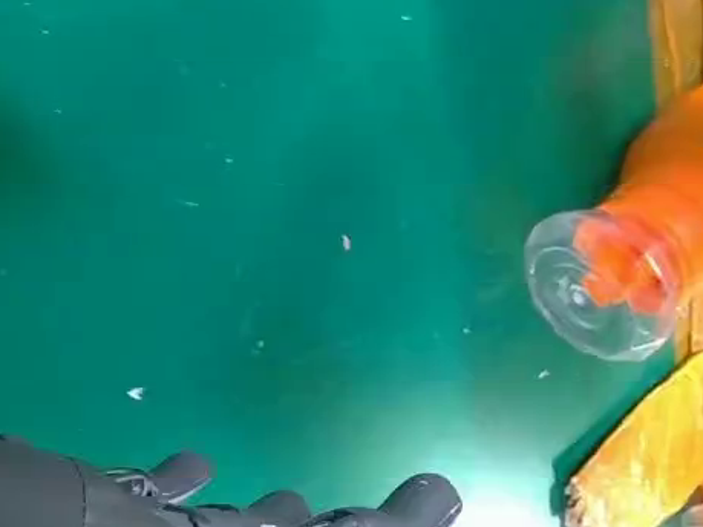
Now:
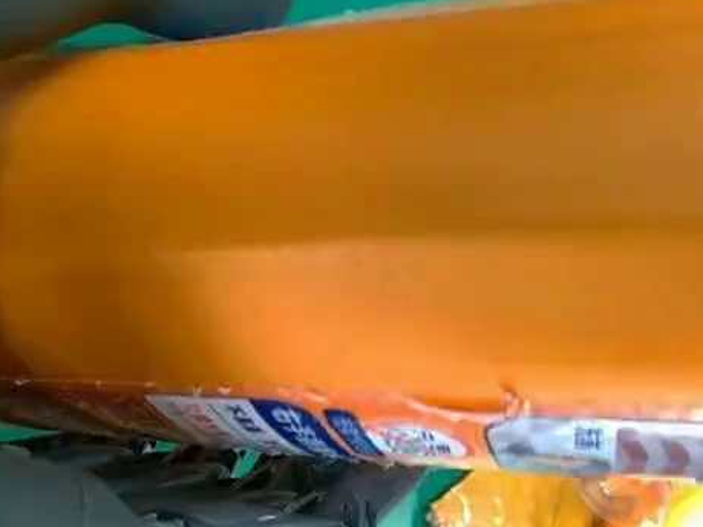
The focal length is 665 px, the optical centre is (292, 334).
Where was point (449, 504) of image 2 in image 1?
[588, 475]
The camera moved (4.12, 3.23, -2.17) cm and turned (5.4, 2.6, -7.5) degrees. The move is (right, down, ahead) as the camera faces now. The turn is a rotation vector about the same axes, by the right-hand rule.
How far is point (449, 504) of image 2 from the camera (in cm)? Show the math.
In image 1: (588, 475)
Lens distortion: small
Corrected for the turn = (588, 475) rotated by (-5.4, -2.6, 7.5) degrees = (535, 575)
Parallax in x = 535 − 449 = 86 px
Pixels from centre = 535 − 292 = 243 px
Depth = (focal length × move right − pixels from centre × move ahead) / parallax = (665 × 4.12 − 243 × (-2.17)) / 86 = (2739.8 − (-527.31)) / 86 = 3267.11 / 86 = 38.0 cm
